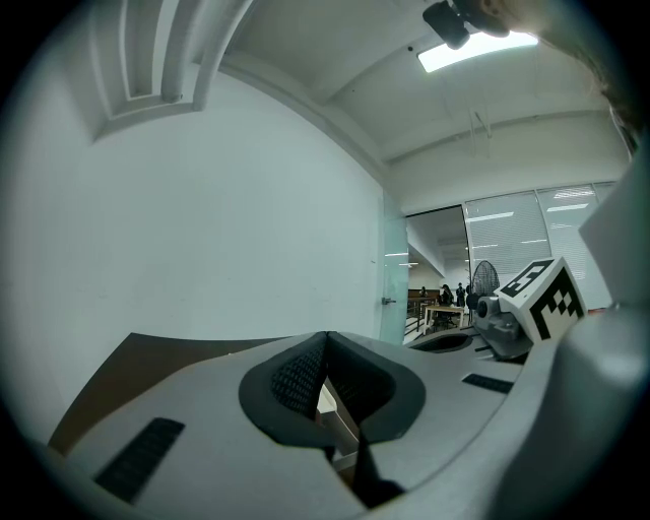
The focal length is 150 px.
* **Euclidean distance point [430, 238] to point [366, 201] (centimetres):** 280
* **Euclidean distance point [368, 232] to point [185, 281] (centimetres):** 180
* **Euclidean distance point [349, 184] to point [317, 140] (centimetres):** 61
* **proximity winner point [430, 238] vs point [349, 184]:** point [349, 184]
